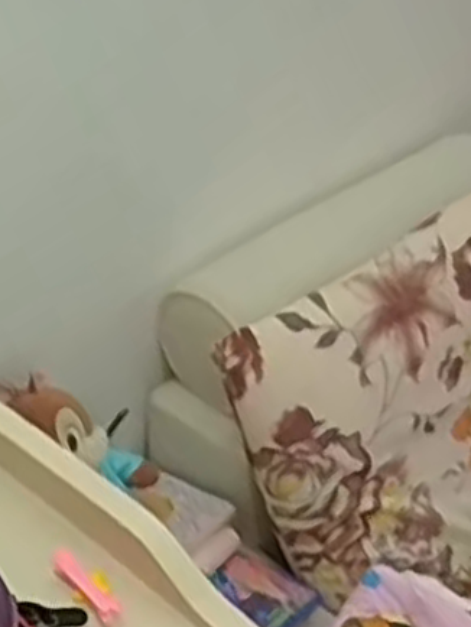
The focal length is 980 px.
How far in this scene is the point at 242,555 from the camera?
3.416 ft

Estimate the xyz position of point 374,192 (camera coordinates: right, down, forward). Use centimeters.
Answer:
(18.3, -15.6, 129.8)

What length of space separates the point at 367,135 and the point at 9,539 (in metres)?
0.810

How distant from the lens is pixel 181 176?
4.599 feet

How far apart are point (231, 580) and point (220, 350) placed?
0.241 meters

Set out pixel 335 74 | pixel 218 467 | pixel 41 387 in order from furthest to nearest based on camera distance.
1. pixel 335 74
2. pixel 218 467
3. pixel 41 387

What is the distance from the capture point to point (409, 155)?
130.8cm

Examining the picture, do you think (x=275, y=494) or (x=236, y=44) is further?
(x=236, y=44)

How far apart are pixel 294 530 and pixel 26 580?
0.411 metres

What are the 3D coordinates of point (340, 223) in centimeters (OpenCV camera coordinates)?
(13.9, -11.7, 130.8)

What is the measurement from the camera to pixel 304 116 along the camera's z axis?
125.7cm

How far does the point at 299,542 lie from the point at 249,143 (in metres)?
0.558

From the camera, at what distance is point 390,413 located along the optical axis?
3.280ft

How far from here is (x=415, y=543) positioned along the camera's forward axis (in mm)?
1048

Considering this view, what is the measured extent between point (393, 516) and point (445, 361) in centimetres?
17.4

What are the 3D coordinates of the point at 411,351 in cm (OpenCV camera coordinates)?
(18.2, 4.0, 100.9)

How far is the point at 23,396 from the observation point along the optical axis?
2.986ft

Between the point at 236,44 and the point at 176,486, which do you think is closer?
the point at 176,486

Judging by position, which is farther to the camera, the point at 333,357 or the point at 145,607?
the point at 333,357

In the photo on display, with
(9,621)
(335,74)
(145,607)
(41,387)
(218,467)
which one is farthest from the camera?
(335,74)

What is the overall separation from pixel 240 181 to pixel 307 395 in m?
0.479

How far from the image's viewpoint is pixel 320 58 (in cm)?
120.4

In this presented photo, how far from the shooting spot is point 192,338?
1050 mm
